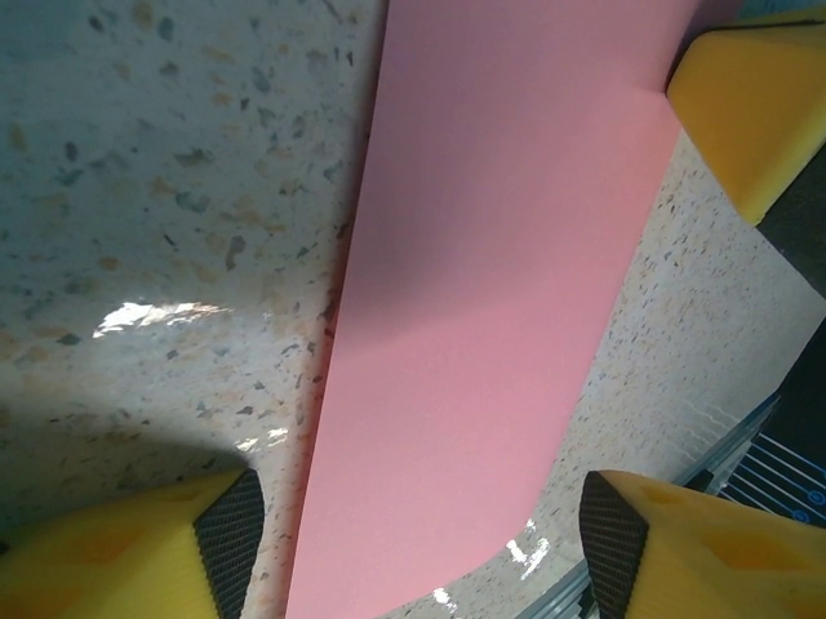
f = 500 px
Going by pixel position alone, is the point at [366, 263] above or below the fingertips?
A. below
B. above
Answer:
B.
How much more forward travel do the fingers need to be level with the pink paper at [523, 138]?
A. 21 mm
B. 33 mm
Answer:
B.
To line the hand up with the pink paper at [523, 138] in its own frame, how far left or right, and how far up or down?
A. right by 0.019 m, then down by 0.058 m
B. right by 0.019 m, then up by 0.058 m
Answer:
B.
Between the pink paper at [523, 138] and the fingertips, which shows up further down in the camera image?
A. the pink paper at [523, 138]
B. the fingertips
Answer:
B.
